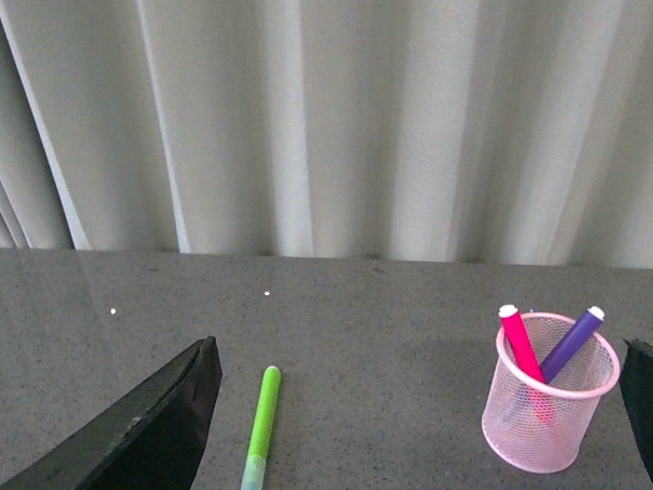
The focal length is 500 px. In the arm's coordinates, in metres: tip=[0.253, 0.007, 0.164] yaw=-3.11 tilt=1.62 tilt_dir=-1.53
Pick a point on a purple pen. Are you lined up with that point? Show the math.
Purple pen: pixel (583, 329)
Going straight down, the gripper lands: below the picture
Offset right in the picture ≈ 0.146 m
Offset up in the picture ≈ 0.210 m
Picture right, in the arm's axes = (cos(yaw), sin(yaw)) = (cos(-3.11), sin(-3.11)) = (-1.000, -0.032)
Picture up, in the arm's axes = (-sin(yaw), cos(yaw)) = (0.032, -1.000)
Move = offset right × picture right + offset up × picture up = 0.146 × (-1.000, -0.032) + 0.210 × (0.032, -1.000) = (-0.139, -0.215) m
New position = tip + move = (0.253, 0.007) + (-0.139, -0.215) = (0.114, -0.208) m
Length of the move = √((-0.139)² + (-0.215)²) = 0.256 m
Lined up (within 0.02 m)? 0.256 ≥ 0.02, so no
